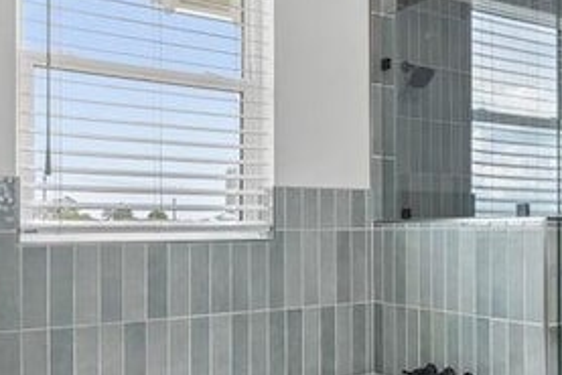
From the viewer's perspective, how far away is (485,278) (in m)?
2.42

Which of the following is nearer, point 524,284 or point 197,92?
point 524,284

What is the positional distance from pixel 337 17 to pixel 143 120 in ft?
2.99

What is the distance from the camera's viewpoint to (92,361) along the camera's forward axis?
2.37 meters

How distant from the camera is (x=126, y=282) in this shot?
2.44m

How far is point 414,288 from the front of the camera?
2729 mm

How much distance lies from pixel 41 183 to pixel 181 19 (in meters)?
0.77

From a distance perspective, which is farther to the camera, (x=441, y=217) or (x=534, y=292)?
(x=441, y=217)

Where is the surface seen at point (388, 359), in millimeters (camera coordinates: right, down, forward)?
(441, 706, 2828)

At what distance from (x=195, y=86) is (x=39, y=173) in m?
0.63

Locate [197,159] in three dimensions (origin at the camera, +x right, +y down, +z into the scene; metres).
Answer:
(-0.29, -0.09, 2.63)

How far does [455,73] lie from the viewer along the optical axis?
116 inches

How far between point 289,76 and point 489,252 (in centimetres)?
103

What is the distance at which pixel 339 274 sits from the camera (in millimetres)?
2841

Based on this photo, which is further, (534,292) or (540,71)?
(540,71)

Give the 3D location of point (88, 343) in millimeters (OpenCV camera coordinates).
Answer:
(-618, 514, 2372)

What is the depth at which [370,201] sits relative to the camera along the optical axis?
9.63 feet

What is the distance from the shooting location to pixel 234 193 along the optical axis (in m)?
2.67

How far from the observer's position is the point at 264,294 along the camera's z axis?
2668mm

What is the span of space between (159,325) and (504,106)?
1.57 m

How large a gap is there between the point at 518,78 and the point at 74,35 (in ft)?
5.38
